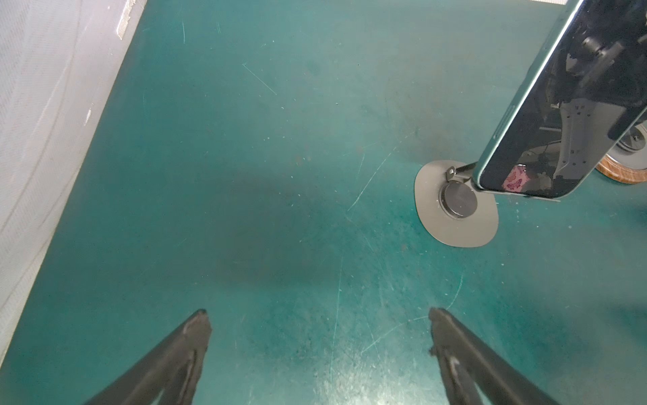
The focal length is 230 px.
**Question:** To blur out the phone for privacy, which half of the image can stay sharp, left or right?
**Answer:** Left

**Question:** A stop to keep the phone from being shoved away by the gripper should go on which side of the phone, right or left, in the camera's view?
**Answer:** Right

